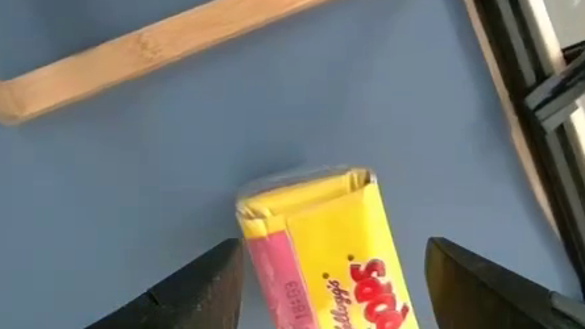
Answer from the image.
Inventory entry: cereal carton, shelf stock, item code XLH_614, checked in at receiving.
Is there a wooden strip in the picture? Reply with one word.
Yes
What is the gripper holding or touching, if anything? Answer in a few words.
Nothing that can be clearly seen
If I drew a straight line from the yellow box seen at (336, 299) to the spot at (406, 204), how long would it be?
~14.7 centimetres.
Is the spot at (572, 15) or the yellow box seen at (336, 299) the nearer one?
The yellow box seen at (336, 299).
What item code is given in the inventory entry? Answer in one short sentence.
The item code is XLH_614.
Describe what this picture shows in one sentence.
A yellow and pink Kellogg's package lies on a blue-grey surface between two dark gripper fingers, with a wooden strip at the upper left and a dark frame-like object at the right.
